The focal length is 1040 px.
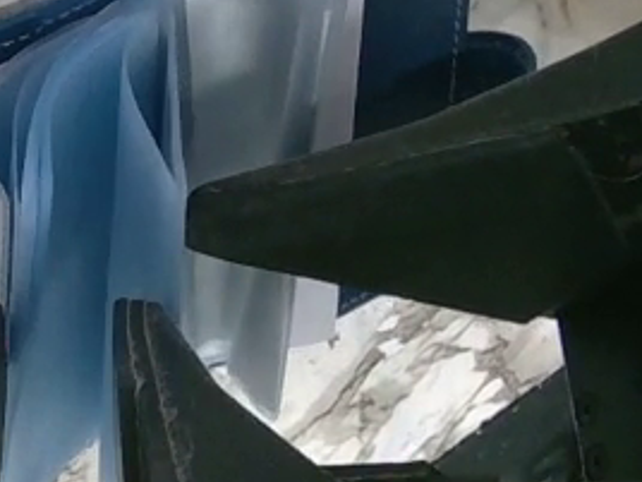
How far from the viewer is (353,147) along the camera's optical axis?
166 mm

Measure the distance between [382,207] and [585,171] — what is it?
30mm

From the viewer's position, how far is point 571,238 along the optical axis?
177 mm

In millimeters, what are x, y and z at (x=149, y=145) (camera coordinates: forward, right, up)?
(164, -28, 15)

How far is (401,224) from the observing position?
17.2 cm

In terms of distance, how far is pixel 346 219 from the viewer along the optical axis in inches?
6.67

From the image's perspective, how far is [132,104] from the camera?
16.1 cm

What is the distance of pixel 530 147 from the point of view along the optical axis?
0.16 meters

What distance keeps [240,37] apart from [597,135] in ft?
0.23

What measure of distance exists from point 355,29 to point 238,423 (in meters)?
0.14

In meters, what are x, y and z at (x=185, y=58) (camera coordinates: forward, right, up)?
(0.182, -0.024, 0.032)

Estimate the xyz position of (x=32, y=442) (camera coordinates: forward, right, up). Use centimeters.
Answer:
(18.8, -5.4, -3.7)

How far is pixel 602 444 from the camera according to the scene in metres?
0.19

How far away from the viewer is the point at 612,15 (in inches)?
11.00

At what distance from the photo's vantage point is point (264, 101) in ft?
0.67

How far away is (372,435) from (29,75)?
208 millimetres
